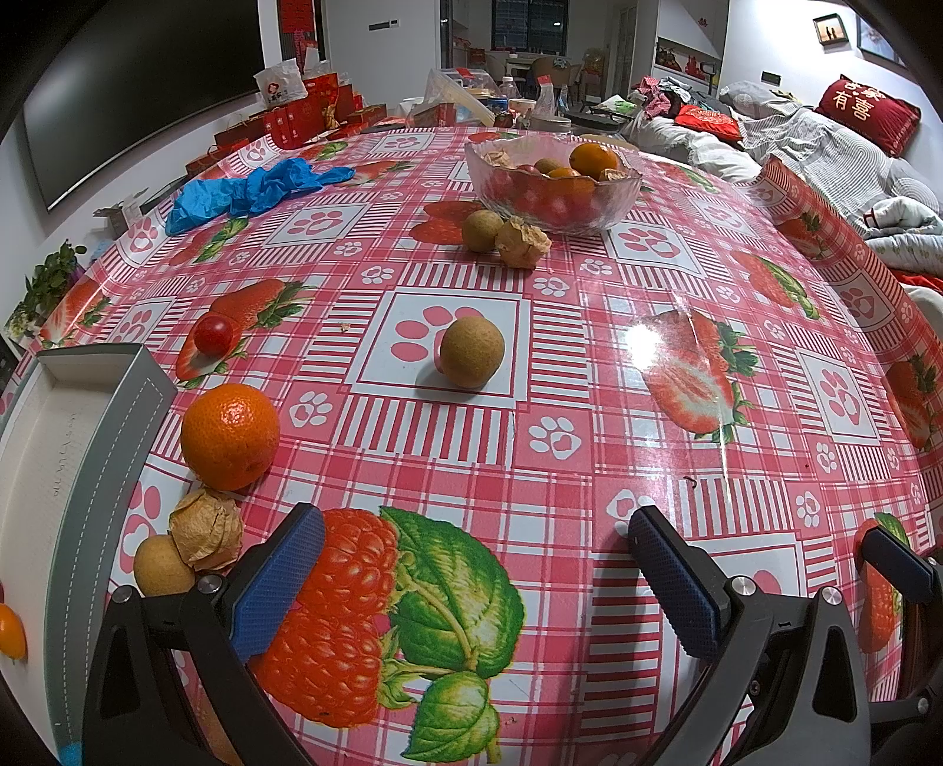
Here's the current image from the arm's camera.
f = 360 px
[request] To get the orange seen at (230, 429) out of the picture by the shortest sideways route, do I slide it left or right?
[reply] Left.
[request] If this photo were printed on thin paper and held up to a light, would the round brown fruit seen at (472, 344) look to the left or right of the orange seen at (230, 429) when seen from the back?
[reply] Left.
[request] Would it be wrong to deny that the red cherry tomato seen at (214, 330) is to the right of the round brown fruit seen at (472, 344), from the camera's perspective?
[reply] No.
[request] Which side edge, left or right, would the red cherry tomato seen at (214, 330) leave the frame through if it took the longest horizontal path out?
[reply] Right.
